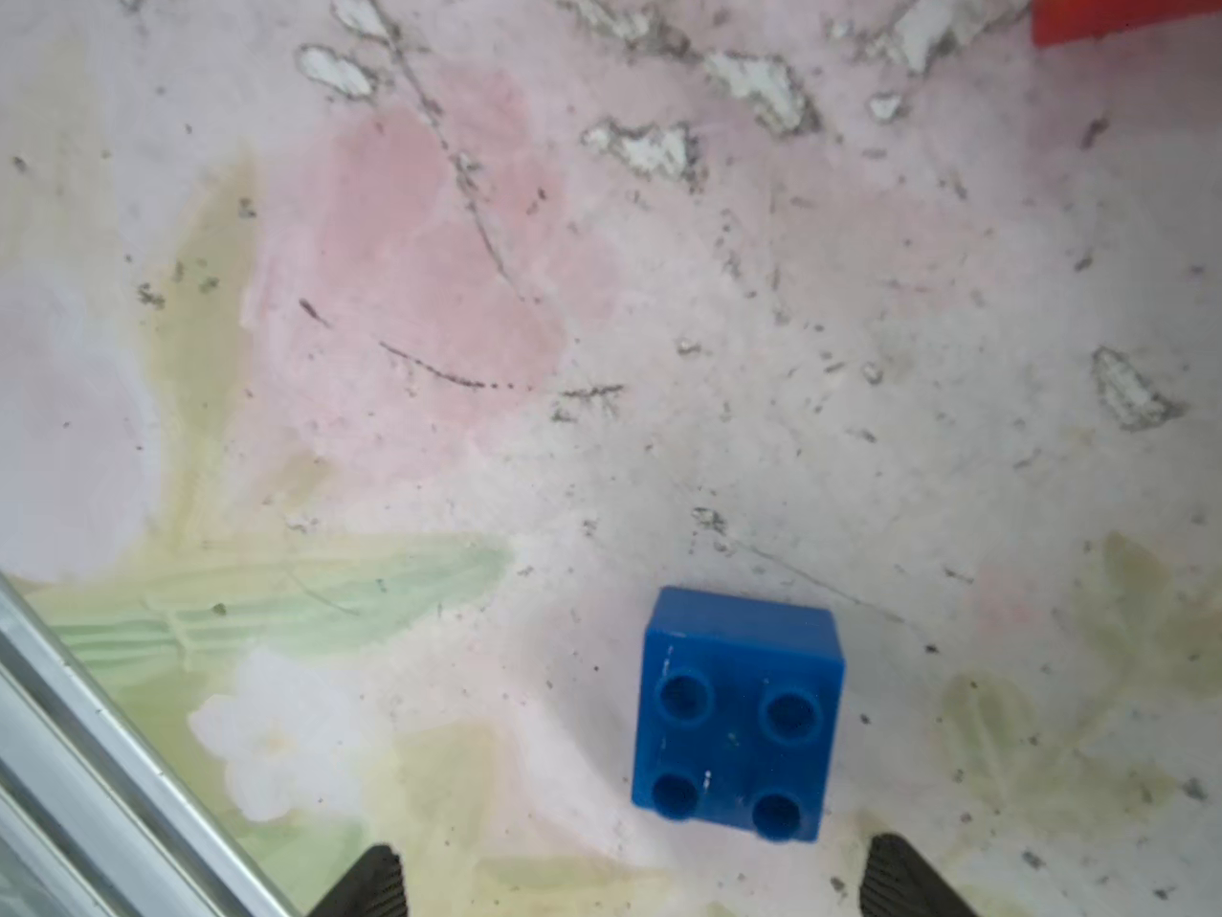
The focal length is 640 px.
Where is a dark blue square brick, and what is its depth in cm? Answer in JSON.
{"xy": [739, 715], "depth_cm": 10.2}
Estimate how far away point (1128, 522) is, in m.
0.103
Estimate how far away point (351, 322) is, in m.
0.122
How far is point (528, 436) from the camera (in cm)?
12.0
